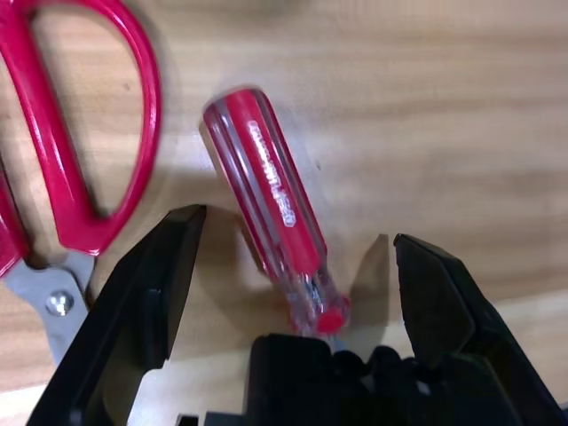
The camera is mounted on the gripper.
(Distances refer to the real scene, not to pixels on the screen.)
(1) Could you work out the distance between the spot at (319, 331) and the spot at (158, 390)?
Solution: I get 6.3 cm.
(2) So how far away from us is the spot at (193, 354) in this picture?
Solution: About 12.6 cm.
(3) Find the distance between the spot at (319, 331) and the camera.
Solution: Somewhere near 11.4 cm.
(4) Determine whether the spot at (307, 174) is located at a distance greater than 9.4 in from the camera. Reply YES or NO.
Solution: NO
